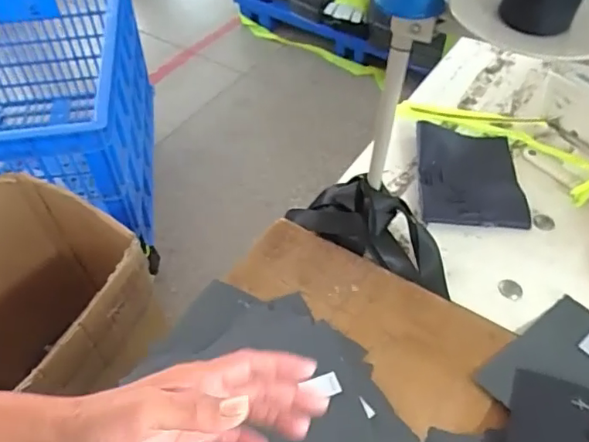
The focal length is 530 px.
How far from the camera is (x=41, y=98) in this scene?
2420 mm

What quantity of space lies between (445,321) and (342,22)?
188.7cm

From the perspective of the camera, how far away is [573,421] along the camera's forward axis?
1.533 feet

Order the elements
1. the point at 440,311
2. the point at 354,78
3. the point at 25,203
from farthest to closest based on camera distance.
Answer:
the point at 354,78, the point at 25,203, the point at 440,311

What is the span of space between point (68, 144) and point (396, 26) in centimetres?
88.5

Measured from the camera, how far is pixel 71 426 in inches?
11.23

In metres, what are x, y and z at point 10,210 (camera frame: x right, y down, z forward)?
(-0.550, -0.020, 1.033)

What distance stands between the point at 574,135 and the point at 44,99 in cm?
232.8

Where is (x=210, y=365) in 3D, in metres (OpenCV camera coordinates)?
(-0.051, 0.088, 0.325)

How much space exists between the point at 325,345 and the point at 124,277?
1.485 feet

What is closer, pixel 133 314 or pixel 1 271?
pixel 133 314

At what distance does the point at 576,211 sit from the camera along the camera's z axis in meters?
0.656

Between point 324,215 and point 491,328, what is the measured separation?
21.9 centimetres

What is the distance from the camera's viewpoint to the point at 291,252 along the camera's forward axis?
61.8 cm

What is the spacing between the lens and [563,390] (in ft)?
1.610

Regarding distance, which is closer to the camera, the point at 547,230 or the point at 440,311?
the point at 440,311

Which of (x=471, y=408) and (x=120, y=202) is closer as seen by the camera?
(x=471, y=408)

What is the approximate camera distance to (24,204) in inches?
40.73

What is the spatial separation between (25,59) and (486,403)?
245.3 centimetres

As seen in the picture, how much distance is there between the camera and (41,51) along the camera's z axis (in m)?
2.310

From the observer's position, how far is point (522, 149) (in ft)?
2.384

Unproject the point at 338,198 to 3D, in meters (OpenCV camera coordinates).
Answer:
(0.052, -0.027, 0.630)

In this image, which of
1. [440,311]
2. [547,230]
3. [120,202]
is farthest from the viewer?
[120,202]
